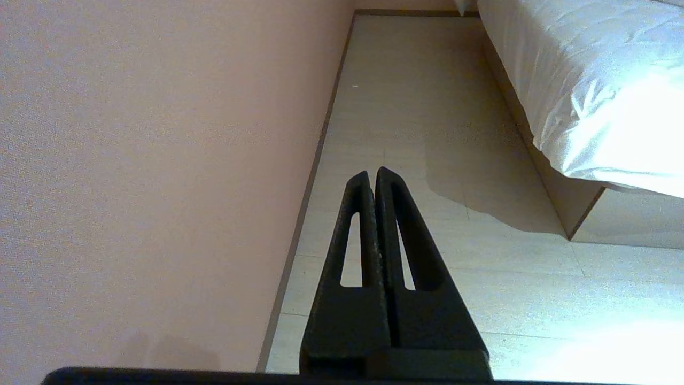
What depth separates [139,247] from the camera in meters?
0.380

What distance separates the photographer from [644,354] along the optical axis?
0.856 metres

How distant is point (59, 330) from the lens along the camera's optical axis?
0.949ft

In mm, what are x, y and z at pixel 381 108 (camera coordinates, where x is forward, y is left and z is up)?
(1671, -187, 425)

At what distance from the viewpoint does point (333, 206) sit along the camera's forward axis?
1237 mm

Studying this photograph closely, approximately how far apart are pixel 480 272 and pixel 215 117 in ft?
2.789

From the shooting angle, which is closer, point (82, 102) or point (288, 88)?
point (82, 102)

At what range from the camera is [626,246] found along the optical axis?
1.080 meters

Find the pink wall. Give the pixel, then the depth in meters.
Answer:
(149, 160), 0.388 meters

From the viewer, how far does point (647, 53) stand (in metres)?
0.777

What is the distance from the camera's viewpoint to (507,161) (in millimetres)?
1382

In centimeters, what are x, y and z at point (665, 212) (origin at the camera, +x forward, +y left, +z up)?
(96.7, -89.8, -4.0)

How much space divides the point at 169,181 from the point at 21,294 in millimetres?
194

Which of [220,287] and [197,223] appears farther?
[220,287]

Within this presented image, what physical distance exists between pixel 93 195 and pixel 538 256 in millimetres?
1125

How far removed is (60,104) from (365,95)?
1.581 m

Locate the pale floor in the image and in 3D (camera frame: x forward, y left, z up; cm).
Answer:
(428, 134), at (151.6, -37.4, 27.3)

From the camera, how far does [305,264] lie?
106.5 centimetres

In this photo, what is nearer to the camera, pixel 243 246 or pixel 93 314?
pixel 93 314
